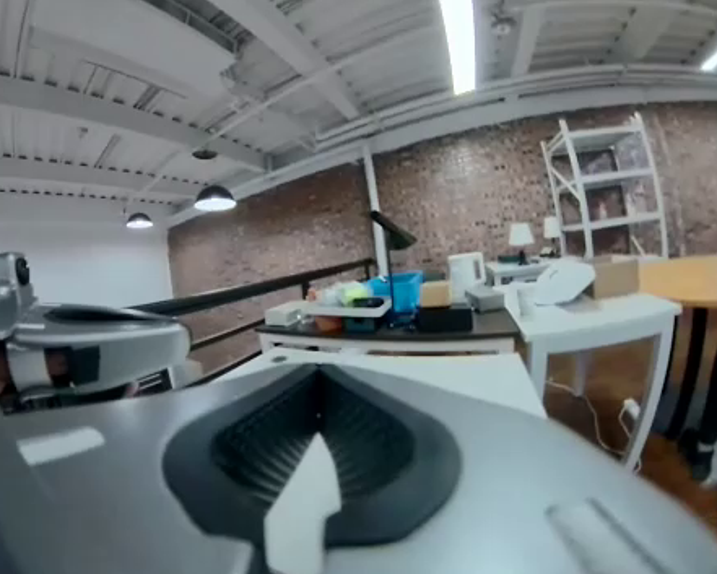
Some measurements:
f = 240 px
Prompt: please estimate depth for the spot at pixel column 290, row 194
Report lengths in metres. Use a full sentence.
Response: As far as I can tell, the spot at pixel column 290, row 194 is 3.58 metres from the camera.

Prompt: please estimate depth for the spot at pixel column 155, row 238
Report lengths in metres. Use a full sentence.
Response: As far as I can tell, the spot at pixel column 155, row 238 is 4.77 metres from the camera.

Prompt: please estimate depth for the spot at pixel column 324, row 129
Report lengths in metres. Use a full sentence.
Response: As far as I can tell, the spot at pixel column 324, row 129 is 2.99 metres from the camera.

Prompt: please estimate depth for the spot at pixel column 495, row 293
Report lengths in metres. Use a full sentence.
Response: As far as I can tell, the spot at pixel column 495, row 293 is 1.03 metres from the camera.

Prompt: please estimate depth for the spot at pixel column 482, row 135
Report lengths in metres. Use a full sentence.
Response: As far as I can tell, the spot at pixel column 482, row 135 is 2.45 metres from the camera.

